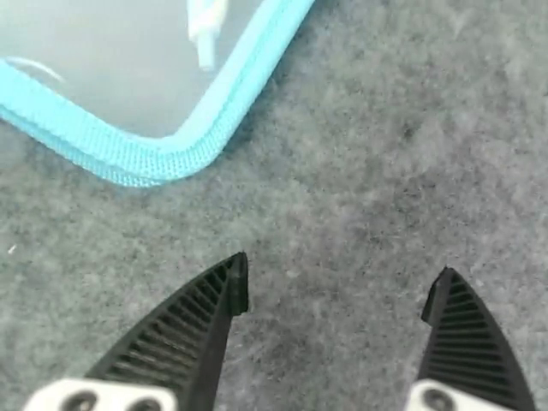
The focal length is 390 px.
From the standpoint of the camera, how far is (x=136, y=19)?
0.14 metres

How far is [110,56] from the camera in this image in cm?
13.4

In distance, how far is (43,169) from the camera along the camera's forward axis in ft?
0.42

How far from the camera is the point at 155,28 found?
0.14m

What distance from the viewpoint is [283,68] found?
0.471 feet

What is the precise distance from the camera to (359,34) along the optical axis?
0.486 ft

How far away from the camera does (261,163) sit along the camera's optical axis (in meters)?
0.14

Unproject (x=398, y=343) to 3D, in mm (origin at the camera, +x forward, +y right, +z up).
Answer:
(143, 43, -51)

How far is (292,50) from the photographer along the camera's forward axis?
0.14m

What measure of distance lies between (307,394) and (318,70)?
11.8 cm

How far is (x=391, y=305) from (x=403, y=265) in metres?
0.01

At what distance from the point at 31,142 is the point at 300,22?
0.339ft

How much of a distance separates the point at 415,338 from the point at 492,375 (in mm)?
57

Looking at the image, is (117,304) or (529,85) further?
(529,85)

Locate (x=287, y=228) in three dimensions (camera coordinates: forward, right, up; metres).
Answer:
(0.140, 0.002, -0.008)

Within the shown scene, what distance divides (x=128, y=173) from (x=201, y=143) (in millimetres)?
26

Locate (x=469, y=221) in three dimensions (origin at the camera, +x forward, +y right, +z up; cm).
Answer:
(15.1, 7.3, -0.6)

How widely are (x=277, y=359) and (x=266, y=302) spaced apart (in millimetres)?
20

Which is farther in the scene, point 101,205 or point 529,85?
point 529,85

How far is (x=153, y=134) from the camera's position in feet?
0.44
